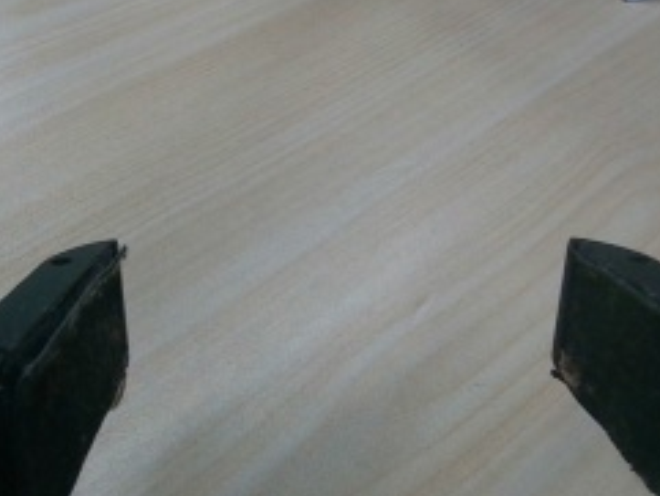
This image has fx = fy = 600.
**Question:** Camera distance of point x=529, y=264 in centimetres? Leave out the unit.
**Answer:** 15.8

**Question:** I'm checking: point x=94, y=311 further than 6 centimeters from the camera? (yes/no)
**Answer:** Yes

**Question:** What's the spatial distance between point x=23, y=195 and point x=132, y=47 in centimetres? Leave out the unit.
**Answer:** 6.4

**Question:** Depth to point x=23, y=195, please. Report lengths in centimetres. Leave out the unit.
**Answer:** 15.4

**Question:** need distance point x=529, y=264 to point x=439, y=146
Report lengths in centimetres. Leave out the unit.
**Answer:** 4.4

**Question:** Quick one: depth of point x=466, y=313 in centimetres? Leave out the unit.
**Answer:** 14.8

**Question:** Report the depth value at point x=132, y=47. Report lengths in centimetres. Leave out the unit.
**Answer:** 18.9

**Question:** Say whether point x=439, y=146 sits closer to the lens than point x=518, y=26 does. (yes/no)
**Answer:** Yes

